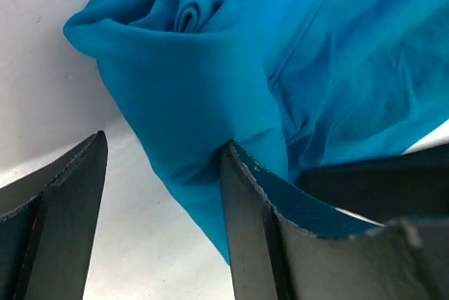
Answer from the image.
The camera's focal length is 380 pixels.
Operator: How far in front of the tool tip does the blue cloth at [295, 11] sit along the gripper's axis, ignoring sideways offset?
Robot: about 2.4 inches
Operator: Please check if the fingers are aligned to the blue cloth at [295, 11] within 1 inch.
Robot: nope
